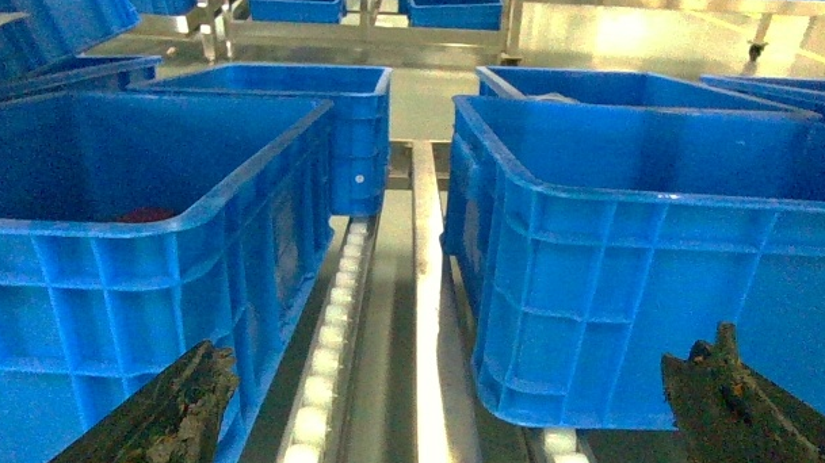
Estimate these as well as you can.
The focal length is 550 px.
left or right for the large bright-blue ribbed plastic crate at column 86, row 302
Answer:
To center on the large bright-blue ribbed plastic crate at column 86, row 302, the arm must translate left.
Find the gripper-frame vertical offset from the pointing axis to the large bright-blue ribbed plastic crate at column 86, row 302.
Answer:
The up/down move of the end effector in its own frame that lines it up with the large bright-blue ribbed plastic crate at column 86, row 302 is 8.2 cm down.
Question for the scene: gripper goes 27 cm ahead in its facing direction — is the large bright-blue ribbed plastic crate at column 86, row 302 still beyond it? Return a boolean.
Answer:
false
